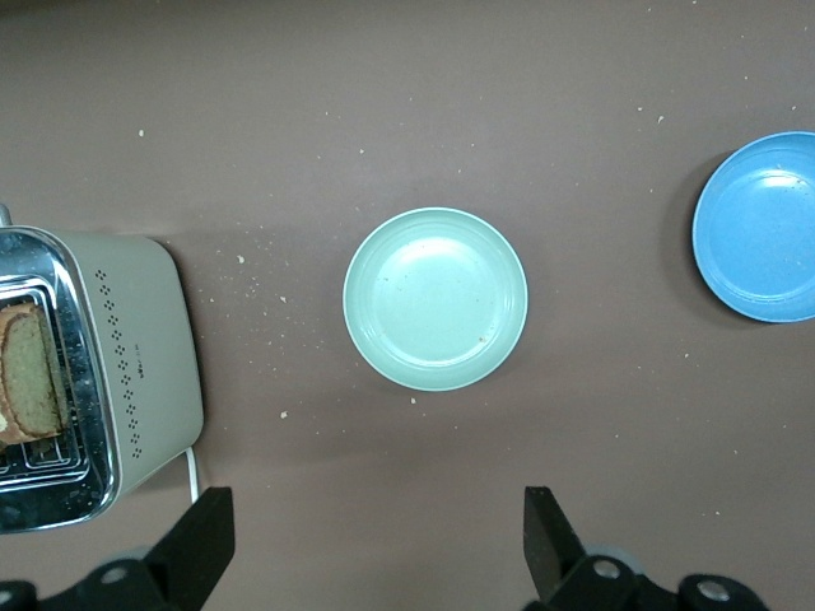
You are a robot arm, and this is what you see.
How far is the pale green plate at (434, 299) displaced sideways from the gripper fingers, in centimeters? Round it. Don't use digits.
Right four centimetres
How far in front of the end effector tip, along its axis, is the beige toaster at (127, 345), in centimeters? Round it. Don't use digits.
Twenty-seven centimetres
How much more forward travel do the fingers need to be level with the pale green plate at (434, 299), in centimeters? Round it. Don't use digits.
Thirty-eight centimetres
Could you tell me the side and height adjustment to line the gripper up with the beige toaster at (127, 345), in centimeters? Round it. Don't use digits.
Left twenty-four centimetres; up one centimetre
